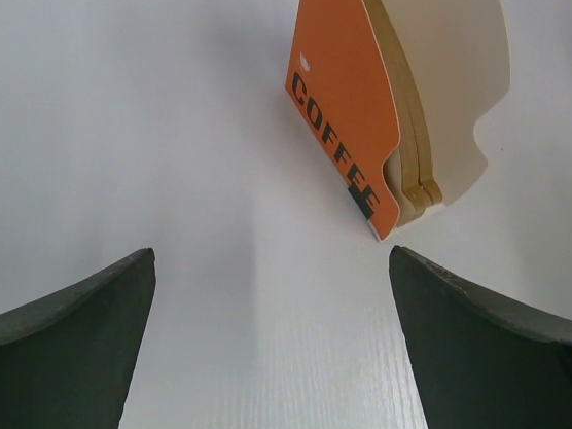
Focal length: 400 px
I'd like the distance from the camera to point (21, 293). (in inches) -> 8.8 in
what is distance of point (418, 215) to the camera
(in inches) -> 8.8 in
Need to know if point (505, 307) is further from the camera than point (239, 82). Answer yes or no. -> no
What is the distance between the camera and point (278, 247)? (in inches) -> 9.8 in
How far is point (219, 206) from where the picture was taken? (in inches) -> 9.9 in
